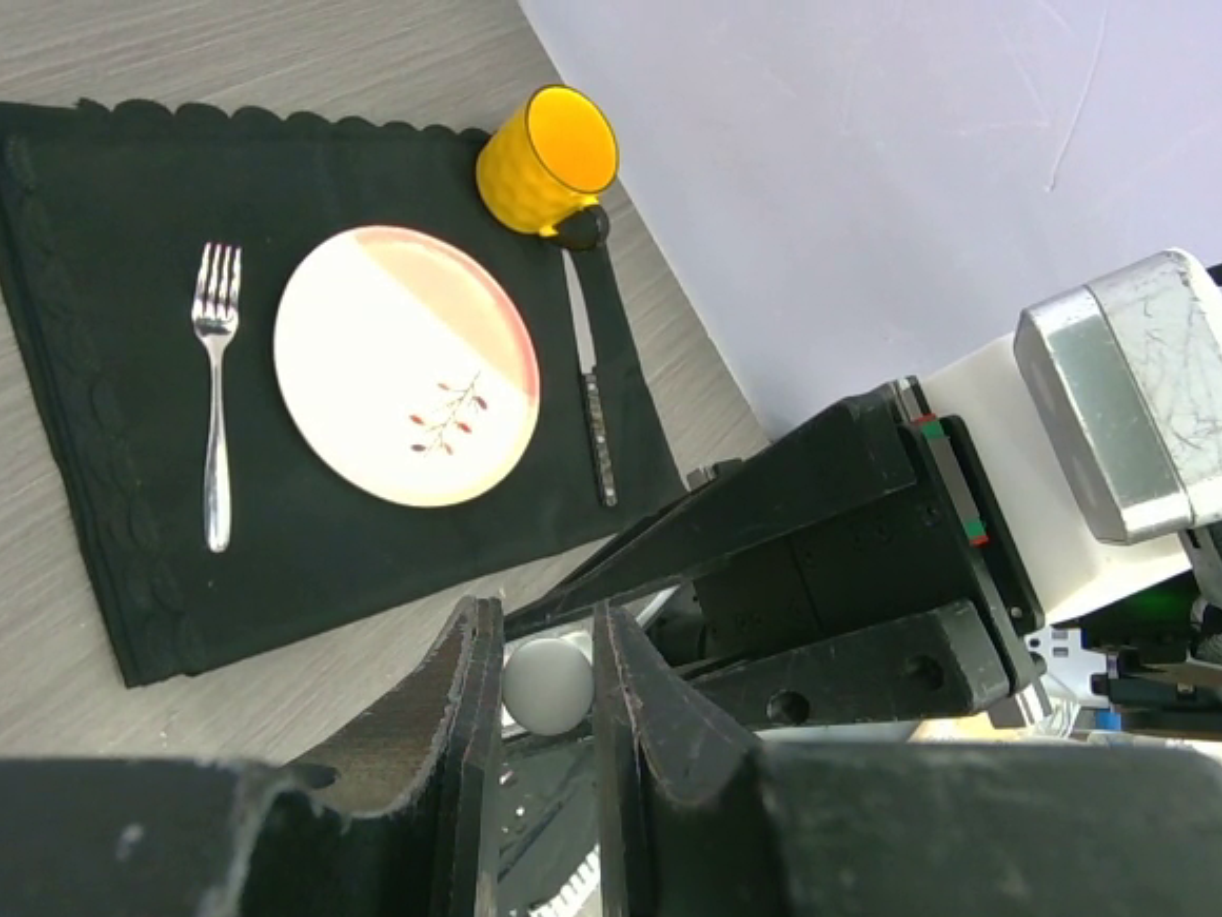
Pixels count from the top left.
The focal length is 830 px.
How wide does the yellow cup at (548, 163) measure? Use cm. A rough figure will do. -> My estimate is 11 centimeters.
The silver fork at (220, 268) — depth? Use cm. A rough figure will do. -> Maybe 54 centimeters.
